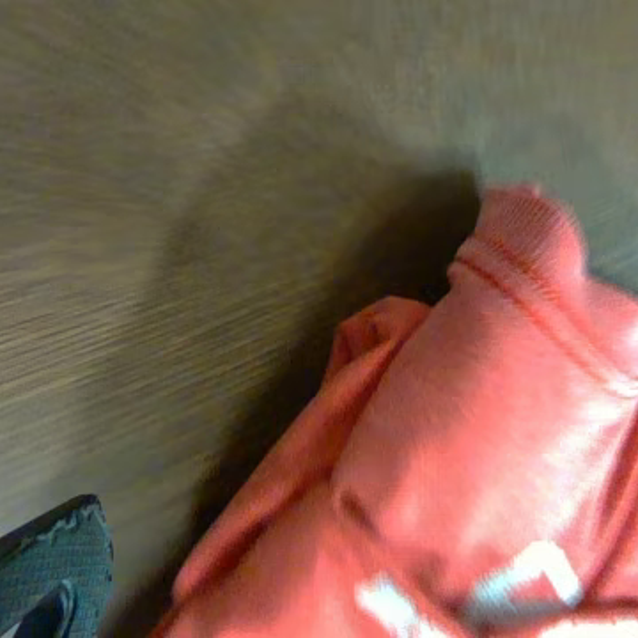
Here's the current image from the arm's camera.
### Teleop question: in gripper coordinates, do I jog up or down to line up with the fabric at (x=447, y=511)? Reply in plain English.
For pointing at the fabric at (x=447, y=511), the required vertical shift in the tool frame is down.

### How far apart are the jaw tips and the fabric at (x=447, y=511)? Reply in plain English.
The distance separating the fabric at (x=447, y=511) from the fingertips is 4.0 centimetres.

